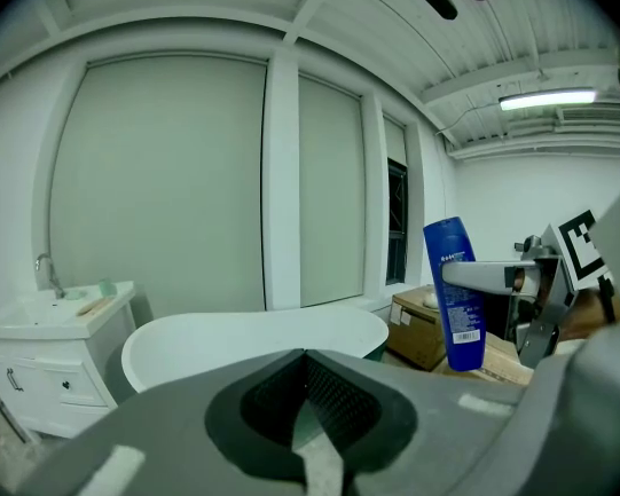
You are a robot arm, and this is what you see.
1. How much deeper does the point at column 227, row 239 sit in the image than the bathtub at column 254, row 346? (in cm)
approximately 15.1 cm
2. How much deeper does the point at column 406, row 241 sit in the image than the point at column 314, row 119? (in cm)
approximately 76.2 cm
3. How much deeper does the point at column 275, row 238 sit in the image than the bottle at column 455, row 294? (in cm)
approximately 88.5 cm
4. How much deeper does the point at column 374, row 258 sit in the image than the point at column 143, row 322? (in cm)
approximately 77.2 cm
5. How far away does the point at column 291, row 291 sit from the point where this was shot? (in cm)
approximately 112.1 cm
